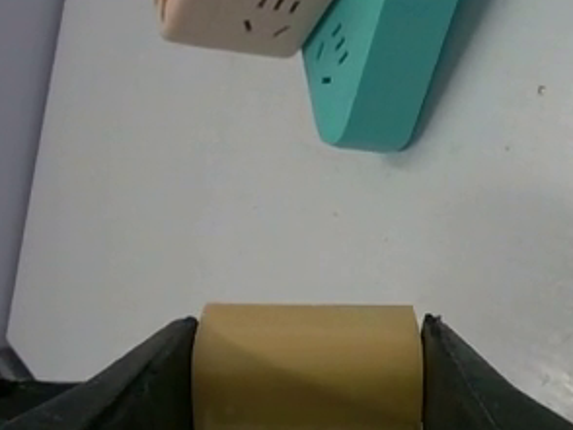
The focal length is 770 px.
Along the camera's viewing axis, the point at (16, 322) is 677 mm out.
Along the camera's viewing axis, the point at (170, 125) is 475 mm out.
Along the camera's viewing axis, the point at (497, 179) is 265 mm out.
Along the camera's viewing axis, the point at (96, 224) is 553 mm out.
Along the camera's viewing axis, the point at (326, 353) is 136 mm out.
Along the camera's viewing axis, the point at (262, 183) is 386 mm out.
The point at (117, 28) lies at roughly 559 mm from the camera.
